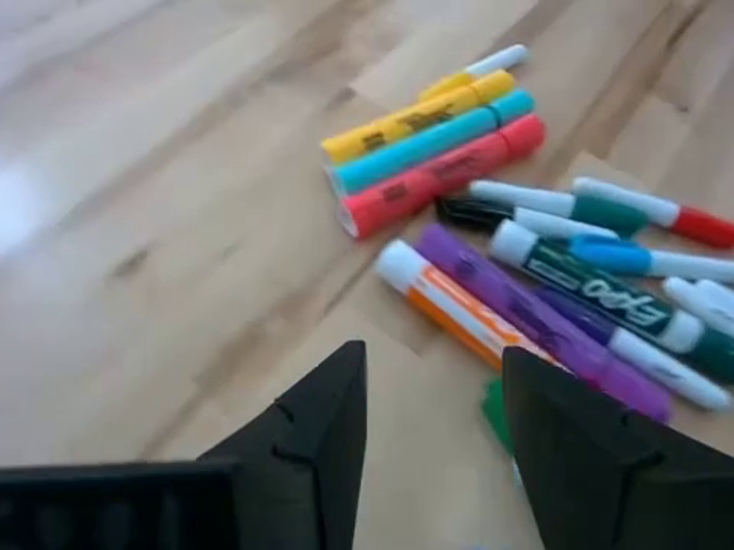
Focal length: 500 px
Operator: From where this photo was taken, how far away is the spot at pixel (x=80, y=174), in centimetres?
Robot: 25.1 centimetres.
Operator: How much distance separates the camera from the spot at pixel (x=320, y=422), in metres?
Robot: 0.070 metres from the camera.
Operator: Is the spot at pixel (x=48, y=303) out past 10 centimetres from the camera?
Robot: Yes
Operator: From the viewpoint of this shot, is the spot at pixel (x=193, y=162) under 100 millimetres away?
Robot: No
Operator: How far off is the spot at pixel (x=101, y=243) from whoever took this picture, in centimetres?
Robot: I'd say 23.0 centimetres.
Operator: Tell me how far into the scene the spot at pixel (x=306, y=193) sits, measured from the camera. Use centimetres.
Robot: Maybe 24.7 centimetres.
